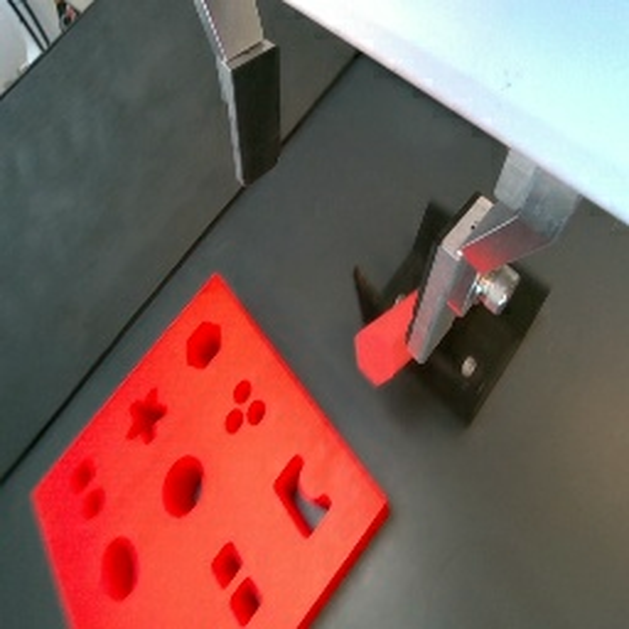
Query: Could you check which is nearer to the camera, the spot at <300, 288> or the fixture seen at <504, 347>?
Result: the fixture seen at <504, 347>
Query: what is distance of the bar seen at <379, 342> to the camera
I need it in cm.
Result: 24.8 cm
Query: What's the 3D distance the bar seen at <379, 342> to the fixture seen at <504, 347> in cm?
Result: 15.2 cm
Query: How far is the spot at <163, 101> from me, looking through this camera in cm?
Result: 43.4 cm
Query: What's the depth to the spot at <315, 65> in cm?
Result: 48.8 cm
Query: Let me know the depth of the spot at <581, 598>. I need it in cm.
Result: 26.9 cm
